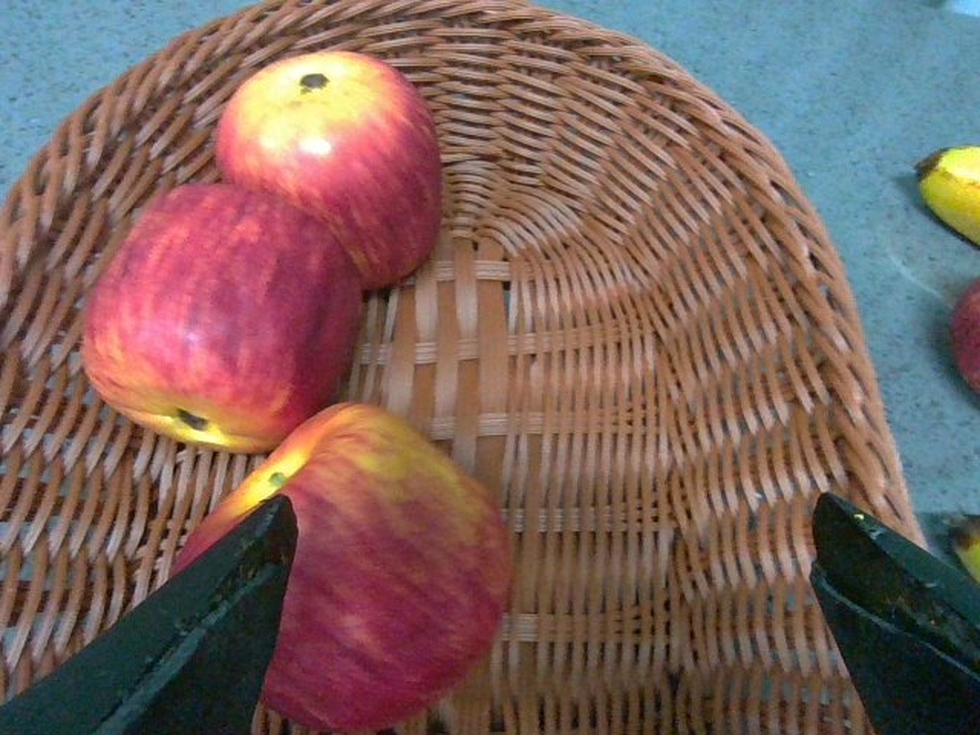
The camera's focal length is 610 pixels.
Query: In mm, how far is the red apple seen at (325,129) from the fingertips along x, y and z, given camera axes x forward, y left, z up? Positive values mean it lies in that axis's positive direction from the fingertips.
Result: (69, 55, 91)
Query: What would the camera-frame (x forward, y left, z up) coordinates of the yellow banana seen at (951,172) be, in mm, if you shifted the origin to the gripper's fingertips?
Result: (176, -203, 115)
